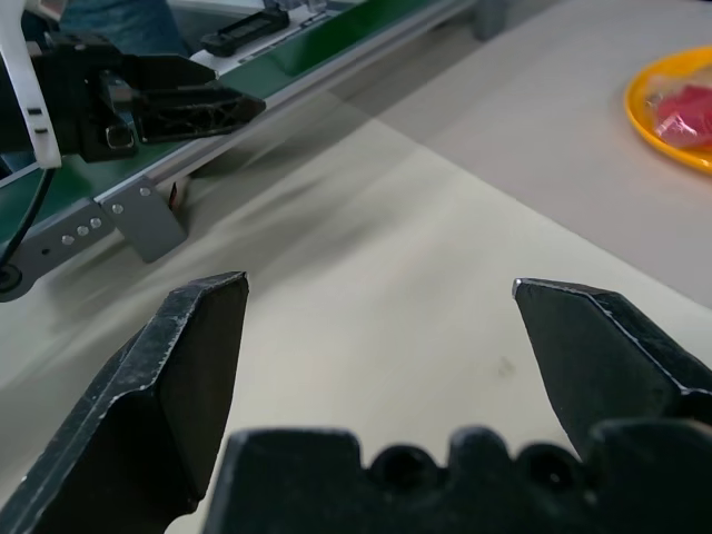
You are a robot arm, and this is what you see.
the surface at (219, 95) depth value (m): 0.257
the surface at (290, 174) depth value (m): 0.420
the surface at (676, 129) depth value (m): 0.319
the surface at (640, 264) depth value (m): 0.274
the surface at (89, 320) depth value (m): 0.333
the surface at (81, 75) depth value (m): 0.217
